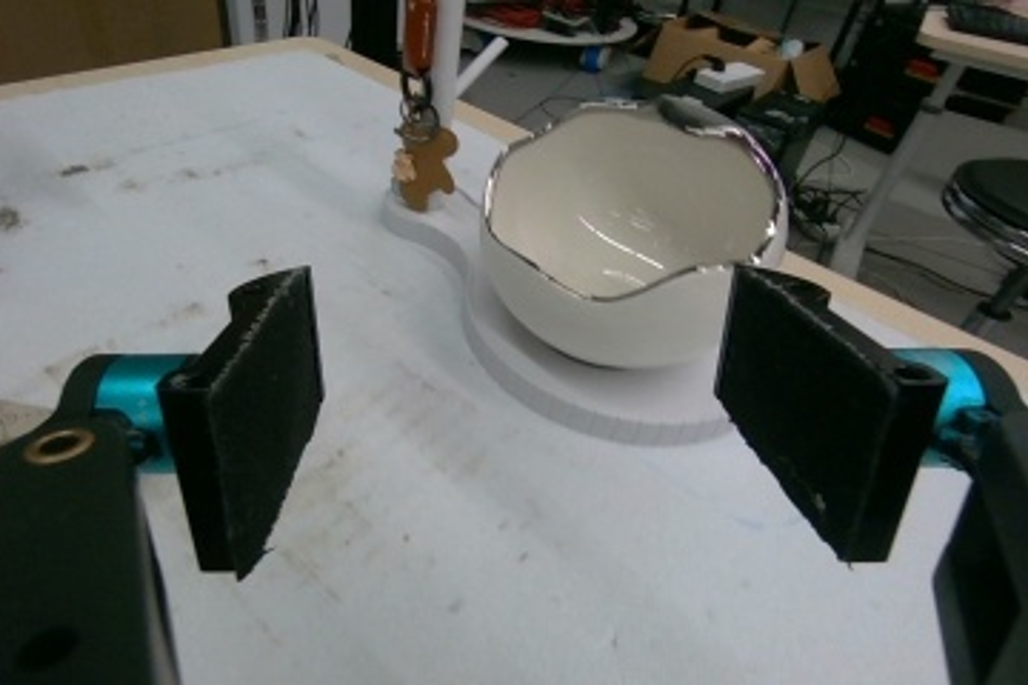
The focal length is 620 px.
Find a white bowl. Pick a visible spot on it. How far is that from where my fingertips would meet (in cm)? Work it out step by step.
Where the fingertips would meet: pixel (519, 378), depth ≈ 11.2 cm
White bowl: pixel (638, 198), depth ≈ 32.3 cm
Forward = object depth - fingertip depth = 32.3 - 11.2 = 21.1 cm
Right of the fingertips ≈ 7.9 cm
Down from the fingertips ≈ -8.1 cm
Total distance = √(forward² + right² + down²) = √(21.1² + 7.9² + (-8.1)²) = 23.9 cm
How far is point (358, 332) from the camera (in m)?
0.32
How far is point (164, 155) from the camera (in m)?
0.44
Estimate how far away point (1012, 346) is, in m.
1.49
